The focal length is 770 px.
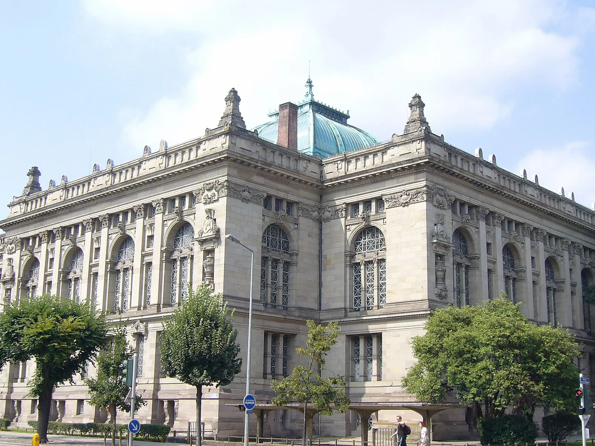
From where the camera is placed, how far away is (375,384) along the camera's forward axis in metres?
49.1

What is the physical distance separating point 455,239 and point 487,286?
4146 millimetres

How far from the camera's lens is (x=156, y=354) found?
5076cm

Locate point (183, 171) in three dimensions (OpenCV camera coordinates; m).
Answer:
(-7.66, -3.45, 51.96)

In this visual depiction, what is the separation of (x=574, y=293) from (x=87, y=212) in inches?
1585

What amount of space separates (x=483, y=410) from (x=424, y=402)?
918 centimetres

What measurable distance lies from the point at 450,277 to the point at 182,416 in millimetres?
19107

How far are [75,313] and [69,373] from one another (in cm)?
360

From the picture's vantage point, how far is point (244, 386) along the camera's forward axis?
154 ft

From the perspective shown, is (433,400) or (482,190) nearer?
(433,400)

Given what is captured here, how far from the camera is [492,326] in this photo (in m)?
39.8

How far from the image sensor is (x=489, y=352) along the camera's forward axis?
129 feet

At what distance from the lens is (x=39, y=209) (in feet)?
212

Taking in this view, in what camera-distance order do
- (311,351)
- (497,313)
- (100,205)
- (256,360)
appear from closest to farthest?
(311,351) → (497,313) → (256,360) → (100,205)

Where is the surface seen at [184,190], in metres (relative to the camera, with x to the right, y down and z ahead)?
(-7.64, -2.19, 52.14)

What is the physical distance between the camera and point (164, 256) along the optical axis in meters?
52.9

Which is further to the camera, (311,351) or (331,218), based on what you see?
(331,218)

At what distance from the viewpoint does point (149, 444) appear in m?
43.4

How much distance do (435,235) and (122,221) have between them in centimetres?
2336

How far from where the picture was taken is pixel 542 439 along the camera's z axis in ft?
171

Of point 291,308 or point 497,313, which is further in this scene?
point 291,308

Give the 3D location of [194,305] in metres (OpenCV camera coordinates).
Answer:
(-4.90, 3.93, 36.71)

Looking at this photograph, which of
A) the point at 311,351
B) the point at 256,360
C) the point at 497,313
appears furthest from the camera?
the point at 256,360
